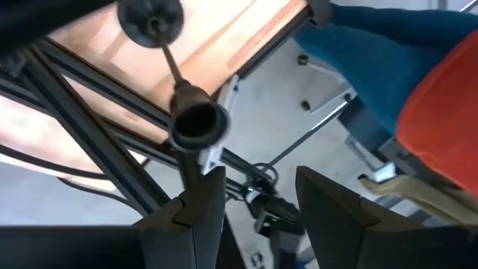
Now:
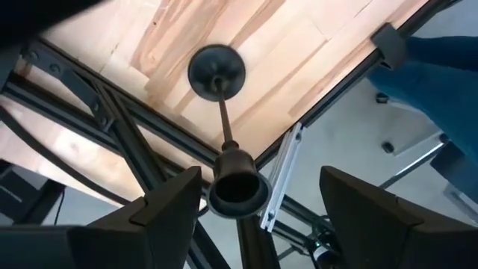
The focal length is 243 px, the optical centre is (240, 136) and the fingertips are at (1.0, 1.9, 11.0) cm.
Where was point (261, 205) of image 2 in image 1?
[219, 138]
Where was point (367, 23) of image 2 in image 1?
out of view
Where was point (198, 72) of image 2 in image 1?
[130, 11]
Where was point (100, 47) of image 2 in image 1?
out of view
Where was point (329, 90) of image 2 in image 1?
[264, 44]
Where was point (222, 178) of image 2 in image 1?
[181, 113]
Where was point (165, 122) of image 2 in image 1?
[93, 70]
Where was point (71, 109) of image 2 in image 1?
out of view
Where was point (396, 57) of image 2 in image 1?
[323, 15]
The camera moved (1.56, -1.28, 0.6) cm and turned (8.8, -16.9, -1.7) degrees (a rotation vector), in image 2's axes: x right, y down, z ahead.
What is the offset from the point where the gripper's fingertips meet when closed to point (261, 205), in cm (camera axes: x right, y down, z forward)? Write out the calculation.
In image 1: (219, 138)
Lens distortion: small
Without the rotation = (219, 138) rotated by (-8.8, 16.9, 1.7) degrees = (291, 177)
Shift in x = 291 - 261 = 30 px
Pixels from centre = 291 - 240 = 51 px
Depth = (focal length × move right - pixels from centre × move ahead) / shift = (243 × 1.56 - 51 × 0.6) / 30 = (379.08 - 30.6) / 30 = 348.48 / 30 = 11.6 cm
Right of the camera = (x - centre x) × depth / focal length = (261 - 240) × 11.6 / 243 = 1.0 cm
Down from the camera = (y - centre y) × depth / focal length = (205 - 136) × 11.6 / 243 = 3.3 cm
From the fingertips = (right, down, depth) - fingertips = (1.0, 3.3, 11.6) - (1.0, 1.9, 11.0) = (0.0, 1.4, 0.6) cm
Between the fingers? maybe
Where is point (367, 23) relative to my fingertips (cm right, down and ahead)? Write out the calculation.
In image 1: out of view, so can't triangulate
Depth ≈ 26.7 cm
Right of the camera ≈ 14.1 cm
Down from the camera ≈ -12.6 cm
From the fingertips = (right, down, depth) - fingertips = (14.1, -12.6, 26.7) - (1.0, 1.9, 11.0) = (13.1, -14.5, 15.7) cm
Between the fingers? no
